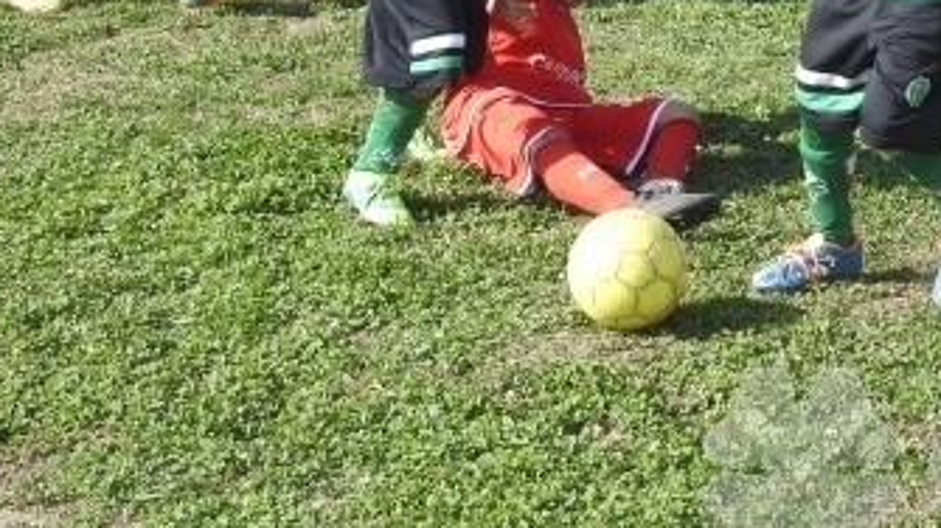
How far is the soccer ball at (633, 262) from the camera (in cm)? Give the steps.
Edges: (626, 207), (626, 331)
Real size ≈ 26.8 cm
Size in the image = 331 - 207 = 124 px
Focal length ≈ 2150 px
Distance = focal length · real size / size in the image = 2150 · 26.8 / 124 = 464.7 cm
